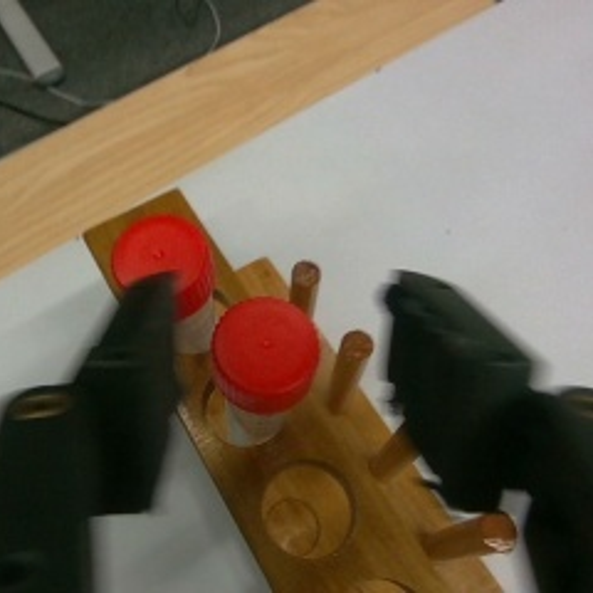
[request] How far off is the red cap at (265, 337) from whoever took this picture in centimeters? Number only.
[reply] 9.9
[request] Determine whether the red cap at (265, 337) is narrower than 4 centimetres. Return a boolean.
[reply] true
